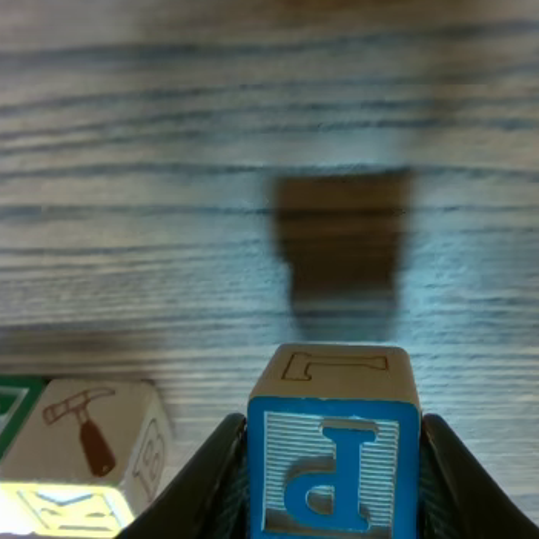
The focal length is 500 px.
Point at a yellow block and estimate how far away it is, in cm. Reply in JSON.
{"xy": [76, 510], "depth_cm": 12.3}
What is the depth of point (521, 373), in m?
0.131
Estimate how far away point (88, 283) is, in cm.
11.5
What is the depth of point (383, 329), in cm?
12.1
